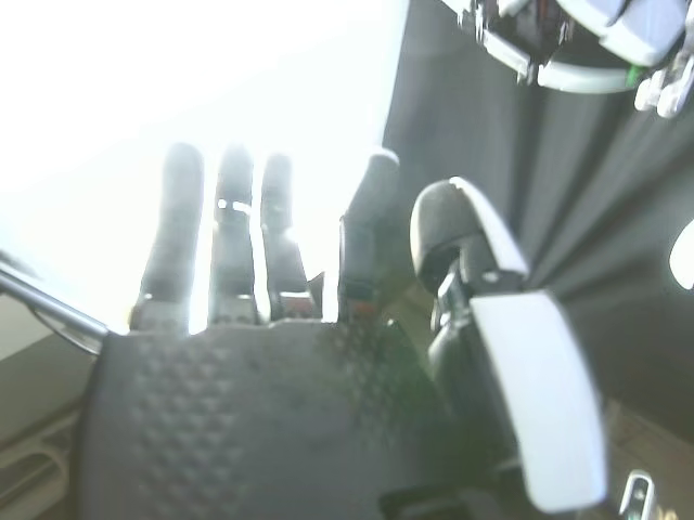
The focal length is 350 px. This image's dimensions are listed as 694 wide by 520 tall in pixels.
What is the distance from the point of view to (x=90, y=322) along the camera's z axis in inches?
14.49

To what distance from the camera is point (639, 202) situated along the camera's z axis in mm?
794

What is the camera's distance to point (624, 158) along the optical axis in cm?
77.4

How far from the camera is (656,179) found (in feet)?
2.458

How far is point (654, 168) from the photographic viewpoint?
0.741m
